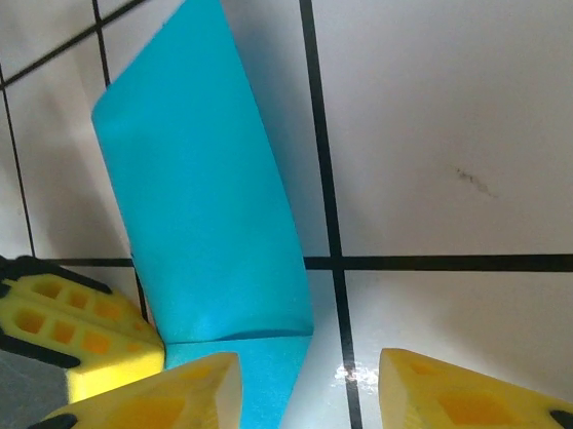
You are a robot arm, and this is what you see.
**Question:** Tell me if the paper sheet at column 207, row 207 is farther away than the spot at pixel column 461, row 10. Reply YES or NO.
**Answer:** YES

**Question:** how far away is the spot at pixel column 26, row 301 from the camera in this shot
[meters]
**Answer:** Approximately 0.152 m.

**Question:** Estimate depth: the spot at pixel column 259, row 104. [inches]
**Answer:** Close to 5.0 in.

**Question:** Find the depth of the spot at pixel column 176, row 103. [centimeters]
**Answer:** The spot at pixel column 176, row 103 sits about 13.6 cm away.

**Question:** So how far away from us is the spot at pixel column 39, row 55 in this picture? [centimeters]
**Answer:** Looks like 20.2 cm.

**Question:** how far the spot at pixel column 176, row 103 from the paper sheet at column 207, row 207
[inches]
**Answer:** About 1.4 in, straight-line.

